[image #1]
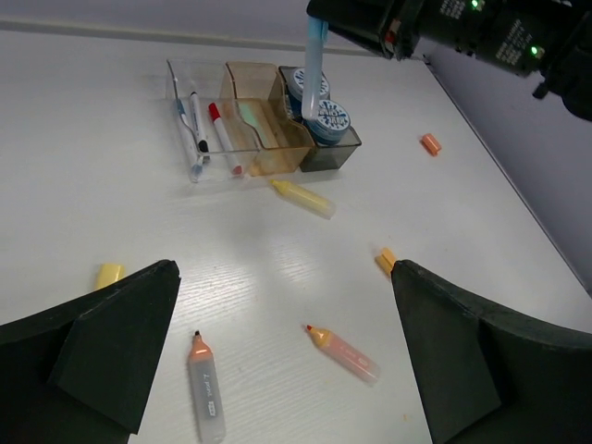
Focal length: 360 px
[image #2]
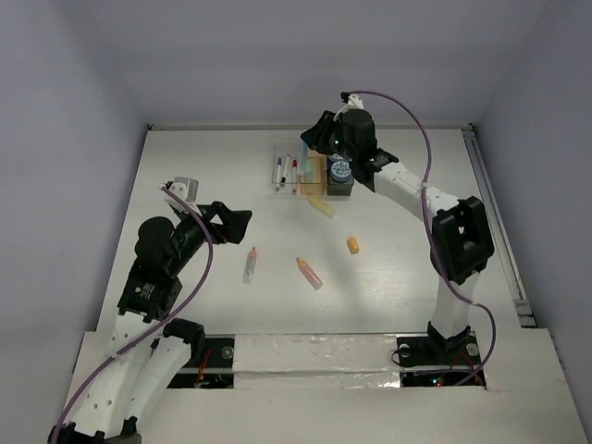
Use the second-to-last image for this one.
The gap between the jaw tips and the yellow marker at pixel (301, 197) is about 364mm.
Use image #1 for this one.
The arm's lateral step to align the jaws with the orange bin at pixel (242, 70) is 72mm left.
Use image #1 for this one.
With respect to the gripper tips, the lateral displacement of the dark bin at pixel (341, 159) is 72mm right.
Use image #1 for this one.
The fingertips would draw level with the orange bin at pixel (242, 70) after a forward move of 416mm.
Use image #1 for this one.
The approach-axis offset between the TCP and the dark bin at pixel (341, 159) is 348mm.
